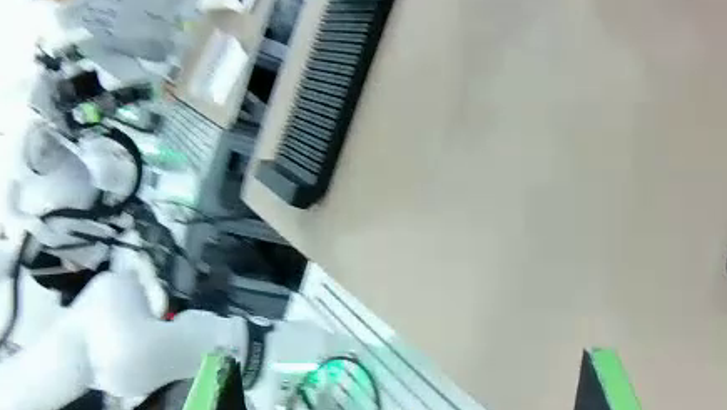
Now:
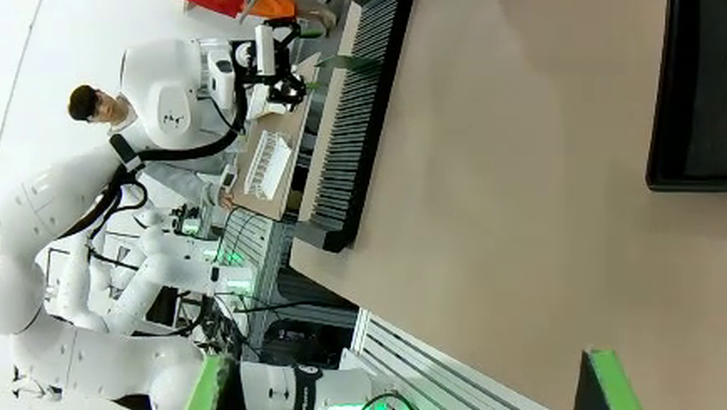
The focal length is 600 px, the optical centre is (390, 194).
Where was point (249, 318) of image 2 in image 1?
[188, 230]
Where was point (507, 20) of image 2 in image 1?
out of view
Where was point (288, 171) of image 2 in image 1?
[242, 79]
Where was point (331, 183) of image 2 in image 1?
[302, 124]
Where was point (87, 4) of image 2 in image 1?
out of view
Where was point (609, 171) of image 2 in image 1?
[668, 224]
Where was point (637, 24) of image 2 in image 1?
out of view
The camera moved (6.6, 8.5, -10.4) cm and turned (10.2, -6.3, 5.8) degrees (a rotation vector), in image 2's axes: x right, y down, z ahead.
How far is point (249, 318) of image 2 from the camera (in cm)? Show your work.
Same point in image 1: (188, 230)
Lens distortion: too large to triangulate
Depth by eye ~ 205.7 cm
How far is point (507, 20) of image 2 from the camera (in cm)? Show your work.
Same point in image 1: out of view, so can't triangulate
Depth by eye ~ 66.1 cm
